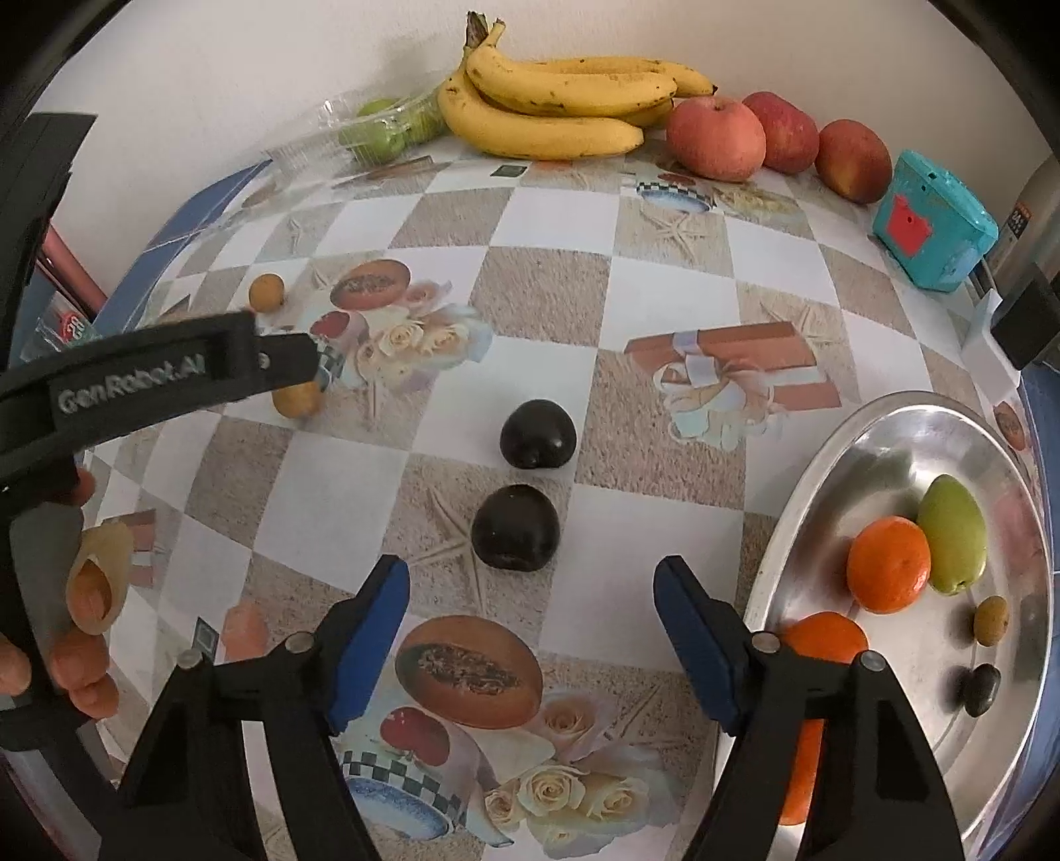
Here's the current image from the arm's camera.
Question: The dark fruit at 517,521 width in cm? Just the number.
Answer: 2.8

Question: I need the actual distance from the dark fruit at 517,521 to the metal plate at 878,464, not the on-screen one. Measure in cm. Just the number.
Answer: 14.6

